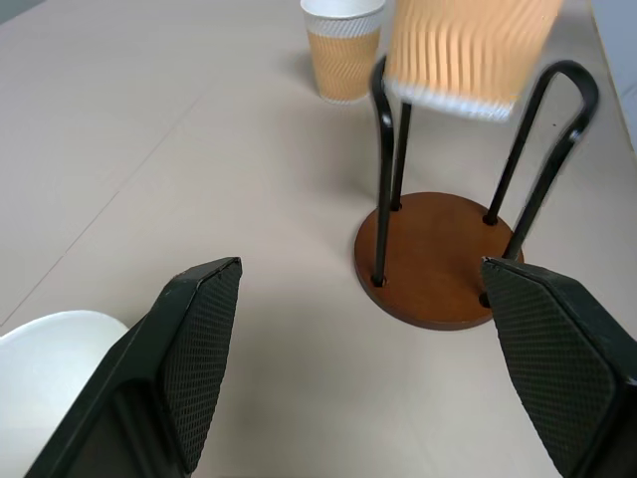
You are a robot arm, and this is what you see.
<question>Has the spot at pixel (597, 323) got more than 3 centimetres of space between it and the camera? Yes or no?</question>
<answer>yes</answer>
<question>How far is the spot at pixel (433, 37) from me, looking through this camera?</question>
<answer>14.1 centimetres</answer>
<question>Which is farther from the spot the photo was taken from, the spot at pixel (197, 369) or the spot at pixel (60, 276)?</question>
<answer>the spot at pixel (60, 276)</answer>
